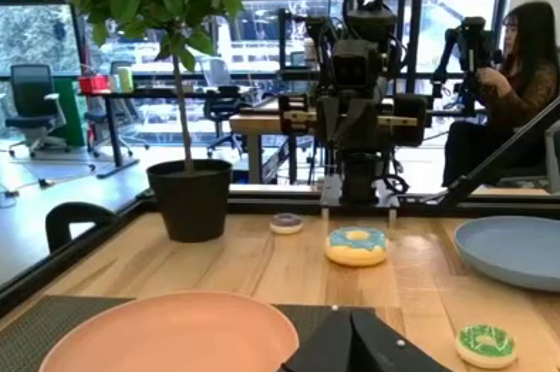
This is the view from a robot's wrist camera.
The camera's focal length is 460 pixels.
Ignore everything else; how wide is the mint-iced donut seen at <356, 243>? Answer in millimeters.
roughly 73 mm
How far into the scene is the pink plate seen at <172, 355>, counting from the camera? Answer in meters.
roughly 0.388 m
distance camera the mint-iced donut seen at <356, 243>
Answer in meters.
roughly 0.575 m
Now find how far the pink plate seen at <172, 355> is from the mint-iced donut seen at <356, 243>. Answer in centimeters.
roughly 27.3 cm
